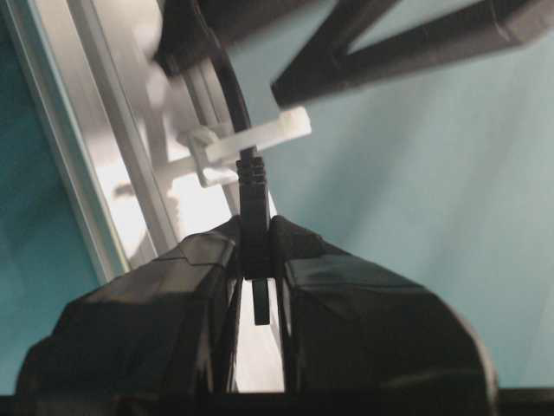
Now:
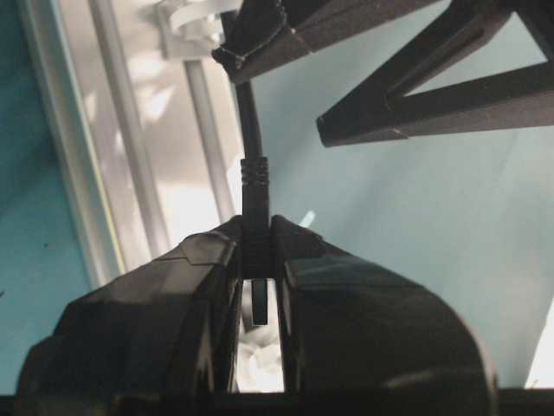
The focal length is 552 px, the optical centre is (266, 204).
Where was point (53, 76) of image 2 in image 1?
[90, 225]
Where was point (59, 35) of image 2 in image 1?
[91, 187]
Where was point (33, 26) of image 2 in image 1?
[65, 176]
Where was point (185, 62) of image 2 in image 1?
[223, 185]
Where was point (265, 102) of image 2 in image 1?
[311, 196]
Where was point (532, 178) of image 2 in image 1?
out of view
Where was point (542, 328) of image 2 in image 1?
out of view
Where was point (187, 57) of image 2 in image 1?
[224, 182]
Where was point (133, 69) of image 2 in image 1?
[170, 206]
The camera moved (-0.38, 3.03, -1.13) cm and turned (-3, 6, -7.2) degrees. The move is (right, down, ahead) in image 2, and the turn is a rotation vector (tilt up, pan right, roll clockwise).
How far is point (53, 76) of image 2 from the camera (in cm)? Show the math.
In image 1: (90, 225)
Lens distortion: small
Corrected for the turn = (90, 225) rotated by (3, -6, 7.2) degrees = (24, 170)
Shift in y = 170 - 76 = 94 px
Pixels from centre = 170 - 204 = -34 px
Depth = (focal length * move down - pixels from centre * move ahead) / shift = (552 * 3.03 - (-34) * (-1.13)) / 94 = (1672.56 - 38.42) / 94 = 1634.14 / 94 = 17.4 cm
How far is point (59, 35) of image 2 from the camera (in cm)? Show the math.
In image 1: (91, 187)
Lens distortion: small
Corrected for the turn = (91, 187) rotated by (3, -6, 7.2) degrees = (30, 130)
Shift in y = 130 - 35 = 95 px
Pixels from centre = 130 - 204 = -74 px
Depth = (focal length * move down - pixels from centre * move ahead) / shift = (552 * 3.03 - (-74) * (-1.13)) / 95 = (1672.56 - 83.62) / 95 = 1588.94 / 95 = 16.7 cm
